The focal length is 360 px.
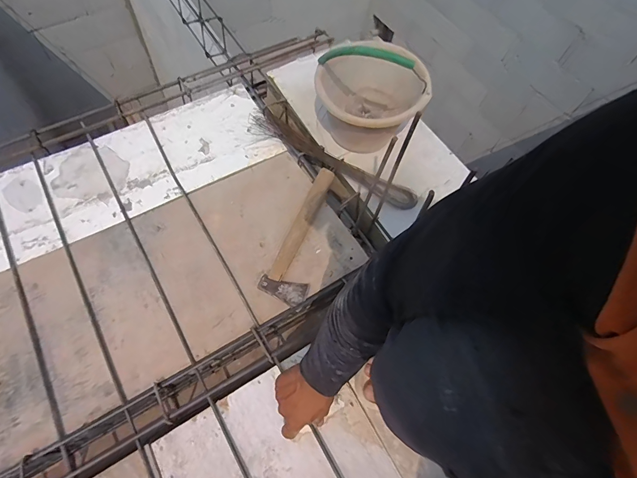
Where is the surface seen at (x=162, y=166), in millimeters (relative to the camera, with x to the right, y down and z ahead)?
(-373, -173, 837)

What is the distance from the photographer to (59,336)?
2.092 ft

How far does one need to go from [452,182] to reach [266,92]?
0.613 m

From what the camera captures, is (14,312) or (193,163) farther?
(193,163)

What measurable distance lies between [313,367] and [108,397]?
0.388 metres

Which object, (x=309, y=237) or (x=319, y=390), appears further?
(x=309, y=237)

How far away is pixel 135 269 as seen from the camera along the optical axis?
70.7cm

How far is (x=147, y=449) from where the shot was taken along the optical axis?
56.8 centimetres

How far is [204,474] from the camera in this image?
1.862 ft

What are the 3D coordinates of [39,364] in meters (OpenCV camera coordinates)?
(-0.504, 0.226, 0.613)

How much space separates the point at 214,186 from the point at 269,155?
156mm

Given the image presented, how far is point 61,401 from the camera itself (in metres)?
0.589

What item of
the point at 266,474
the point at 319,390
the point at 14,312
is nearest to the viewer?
the point at 319,390

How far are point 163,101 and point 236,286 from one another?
597mm

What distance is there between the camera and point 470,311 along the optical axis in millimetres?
255

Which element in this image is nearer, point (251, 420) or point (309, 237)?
point (251, 420)

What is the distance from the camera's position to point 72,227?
742 millimetres

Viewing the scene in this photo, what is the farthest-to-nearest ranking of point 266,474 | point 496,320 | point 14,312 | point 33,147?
point 33,147, point 14,312, point 266,474, point 496,320

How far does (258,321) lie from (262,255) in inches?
5.68

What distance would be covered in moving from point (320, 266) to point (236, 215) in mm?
224

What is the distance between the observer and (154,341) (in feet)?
2.137

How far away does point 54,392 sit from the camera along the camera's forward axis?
595 millimetres

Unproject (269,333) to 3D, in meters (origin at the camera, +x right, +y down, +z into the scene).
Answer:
(-0.108, 0.205, 0.772)
